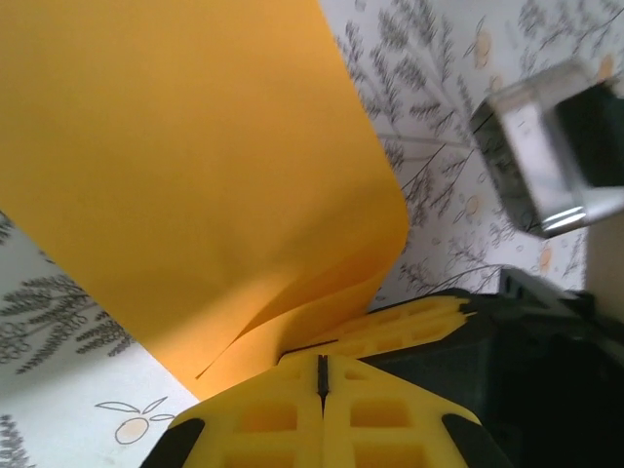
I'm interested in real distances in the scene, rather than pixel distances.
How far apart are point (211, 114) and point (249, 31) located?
0.082ft

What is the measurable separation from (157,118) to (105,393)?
0.242 ft

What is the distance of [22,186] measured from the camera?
0.268ft

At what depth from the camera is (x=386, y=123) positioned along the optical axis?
0.451 feet

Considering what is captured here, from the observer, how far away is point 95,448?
10.2 centimetres

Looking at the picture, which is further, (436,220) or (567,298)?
(436,220)

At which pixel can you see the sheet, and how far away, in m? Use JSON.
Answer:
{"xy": [195, 146], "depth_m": 0.101}

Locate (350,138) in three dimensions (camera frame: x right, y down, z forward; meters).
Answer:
(0.012, -0.033, 0.129)

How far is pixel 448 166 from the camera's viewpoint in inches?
6.41

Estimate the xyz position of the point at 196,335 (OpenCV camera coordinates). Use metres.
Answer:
(-0.035, 0.030, 0.112)

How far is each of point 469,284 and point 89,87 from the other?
17.7 centimetres

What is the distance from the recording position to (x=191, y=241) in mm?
105

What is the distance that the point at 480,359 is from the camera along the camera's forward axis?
9.1 centimetres

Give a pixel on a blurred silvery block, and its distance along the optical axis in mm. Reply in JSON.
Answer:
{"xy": [546, 146], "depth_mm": 90}

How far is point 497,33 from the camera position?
163 mm

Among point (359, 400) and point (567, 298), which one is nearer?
point (359, 400)

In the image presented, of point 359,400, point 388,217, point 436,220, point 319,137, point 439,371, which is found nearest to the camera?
point 359,400

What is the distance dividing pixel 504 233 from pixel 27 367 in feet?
0.673

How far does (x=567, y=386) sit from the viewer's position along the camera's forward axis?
9.1 cm
